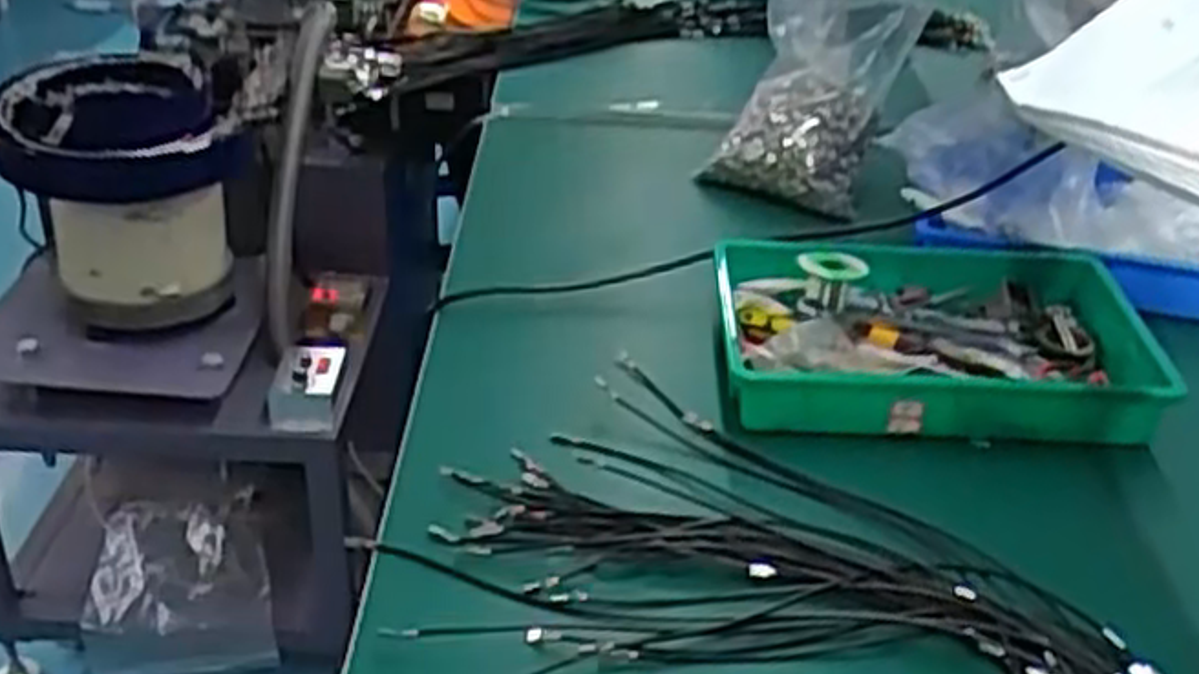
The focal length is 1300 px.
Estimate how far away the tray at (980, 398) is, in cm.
116.2
